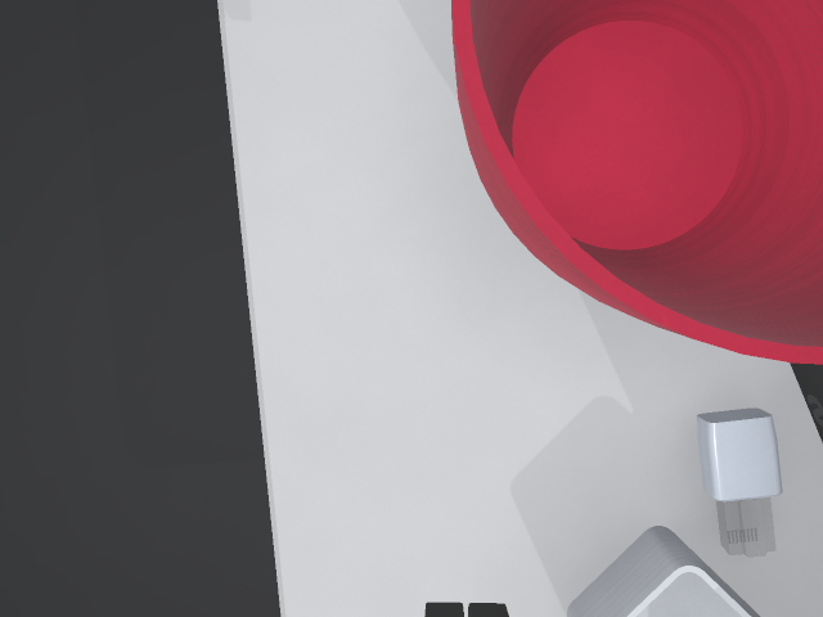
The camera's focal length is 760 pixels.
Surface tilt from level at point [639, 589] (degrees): 90
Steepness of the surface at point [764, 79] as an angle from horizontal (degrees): 74
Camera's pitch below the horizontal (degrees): 85
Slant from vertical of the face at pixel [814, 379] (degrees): 0
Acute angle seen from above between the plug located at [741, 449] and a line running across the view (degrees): 83
